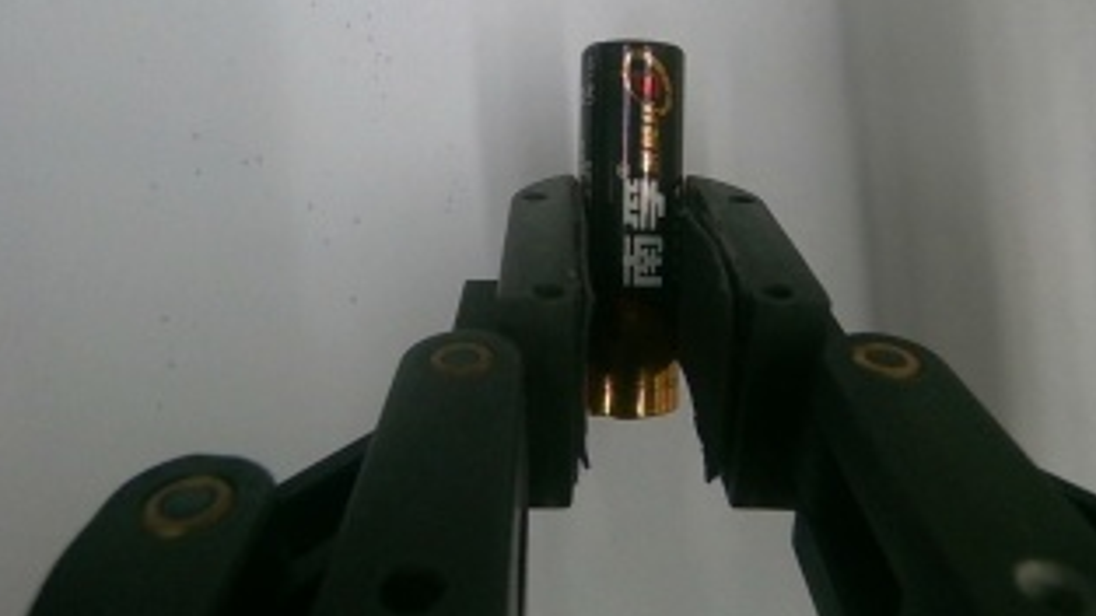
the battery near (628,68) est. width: 11 mm
